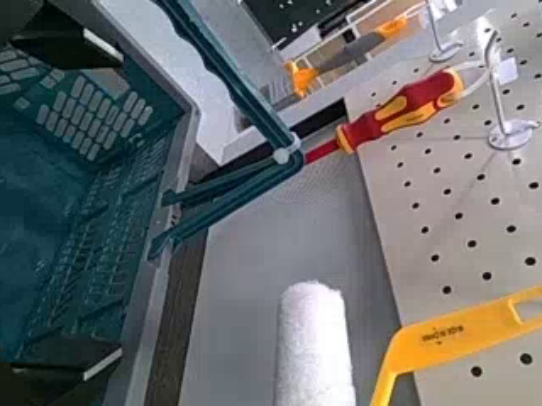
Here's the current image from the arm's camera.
- quick check: the roller at column 315, row 347 or pixel column 276, row 39 closer to cam? Use a full sentence.
- Of the roller at column 315, row 347 and pixel column 276, row 39, the lower depth value goes to the roller at column 315, row 347.
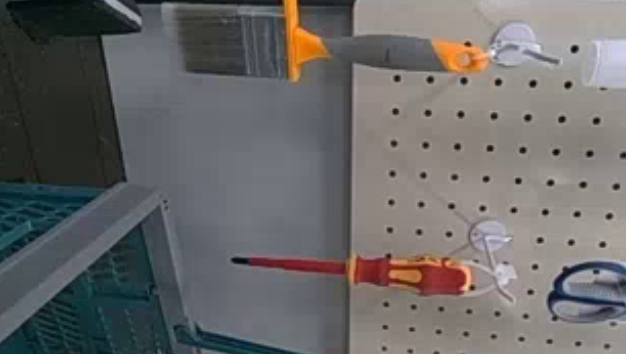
- quick check: pixel column 555, row 91 or pixel column 33, row 269 closer to cam? Use a full sentence.
- Of pixel column 555, row 91 and pixel column 33, row 269, the lower depth value goes to pixel column 33, row 269.
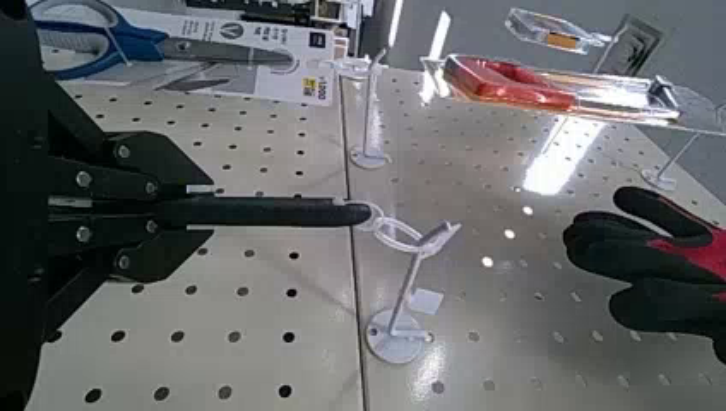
- quick check: the black adjustable wrench at column 283, row 211 or the white hook at column 396, row 336 closer to cam? Use a full sentence.
- Of the black adjustable wrench at column 283, row 211 and the white hook at column 396, row 336, the lower depth value goes to the black adjustable wrench.
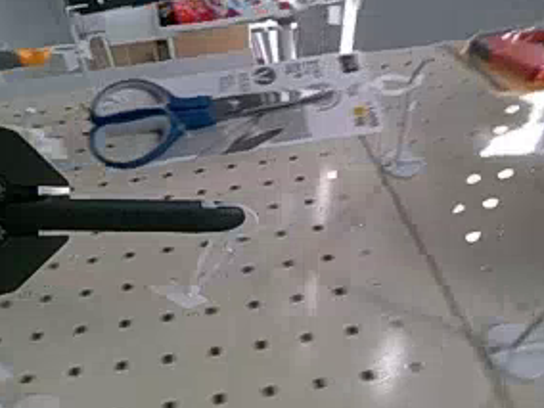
- quick check: pixel column 523, row 41 or pixel column 318, row 343 closer to cam? Use a full sentence.
- Of pixel column 523, row 41 and pixel column 318, row 343, the lower depth value goes to pixel column 318, row 343.
